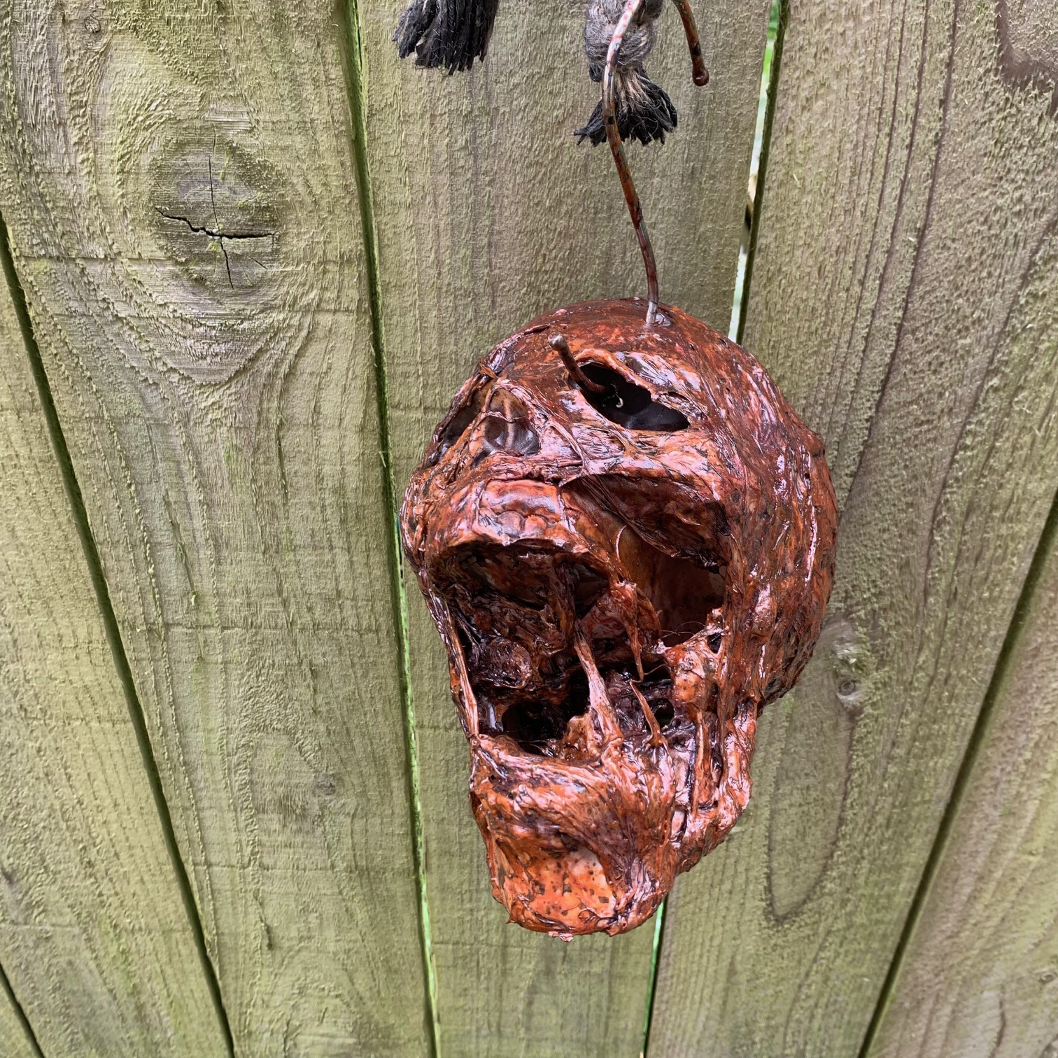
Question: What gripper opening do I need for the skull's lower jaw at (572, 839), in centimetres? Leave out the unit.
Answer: 6.9

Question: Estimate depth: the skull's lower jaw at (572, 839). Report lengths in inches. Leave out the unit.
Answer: 14.8

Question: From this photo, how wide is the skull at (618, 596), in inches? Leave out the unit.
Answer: 4.9

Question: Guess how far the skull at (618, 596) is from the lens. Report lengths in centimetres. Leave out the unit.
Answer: 38.5

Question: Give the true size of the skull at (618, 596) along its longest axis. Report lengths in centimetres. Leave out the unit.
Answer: 19.6

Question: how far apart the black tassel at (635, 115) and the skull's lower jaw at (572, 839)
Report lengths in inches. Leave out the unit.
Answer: 8.9

